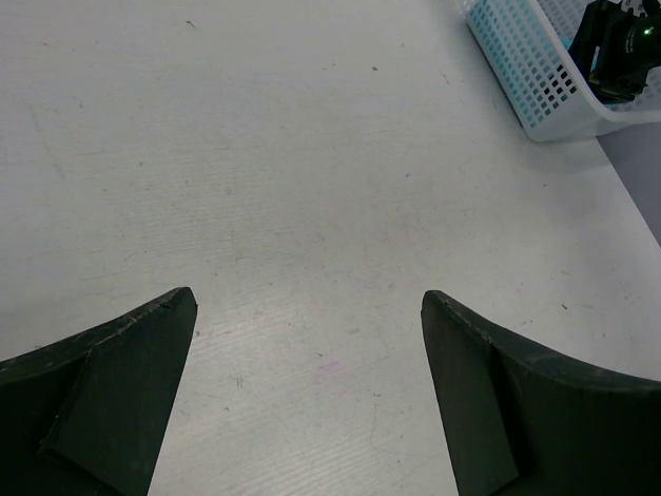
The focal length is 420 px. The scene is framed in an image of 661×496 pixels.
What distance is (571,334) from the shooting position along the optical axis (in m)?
0.46

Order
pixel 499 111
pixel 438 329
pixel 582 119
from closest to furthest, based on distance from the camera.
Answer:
pixel 438 329 → pixel 582 119 → pixel 499 111

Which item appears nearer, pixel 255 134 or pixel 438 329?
pixel 438 329

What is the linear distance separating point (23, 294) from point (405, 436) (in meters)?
0.29

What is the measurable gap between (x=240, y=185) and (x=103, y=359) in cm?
27.1

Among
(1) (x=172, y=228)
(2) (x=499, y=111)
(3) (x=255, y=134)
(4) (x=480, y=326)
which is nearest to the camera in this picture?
(4) (x=480, y=326)

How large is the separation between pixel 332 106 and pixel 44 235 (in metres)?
0.29

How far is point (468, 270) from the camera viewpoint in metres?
0.42

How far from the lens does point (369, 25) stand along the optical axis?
1.660 feet

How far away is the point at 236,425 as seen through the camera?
0.28m

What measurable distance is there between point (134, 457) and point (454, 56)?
0.60 metres

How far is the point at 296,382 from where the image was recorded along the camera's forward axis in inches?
12.04

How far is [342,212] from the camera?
0.38 m

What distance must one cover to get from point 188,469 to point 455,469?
0.672 feet

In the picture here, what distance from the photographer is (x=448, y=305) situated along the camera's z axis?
0.398 ft

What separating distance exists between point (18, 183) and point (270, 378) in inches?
8.63

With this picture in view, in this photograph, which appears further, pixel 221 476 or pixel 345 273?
pixel 345 273

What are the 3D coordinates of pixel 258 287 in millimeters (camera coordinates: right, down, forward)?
(-56, 31, 321)

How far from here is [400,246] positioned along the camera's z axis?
1.304 ft

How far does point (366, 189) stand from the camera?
1.331ft

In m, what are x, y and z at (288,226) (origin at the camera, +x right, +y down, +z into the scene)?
(-0.036, -0.018, 0.352)

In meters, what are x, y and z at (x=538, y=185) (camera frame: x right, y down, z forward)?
(0.266, -0.080, 0.535)
